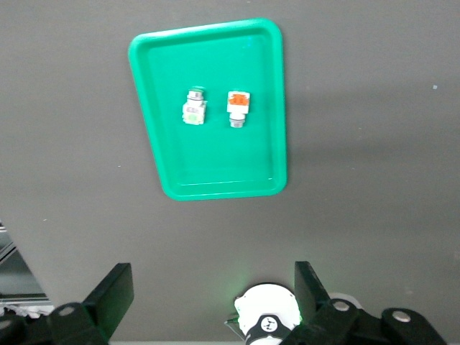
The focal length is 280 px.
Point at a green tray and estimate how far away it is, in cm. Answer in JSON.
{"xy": [211, 159], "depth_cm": 59.8}
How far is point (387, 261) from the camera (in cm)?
68.8
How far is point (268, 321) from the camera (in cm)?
65.9
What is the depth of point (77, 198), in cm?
67.3
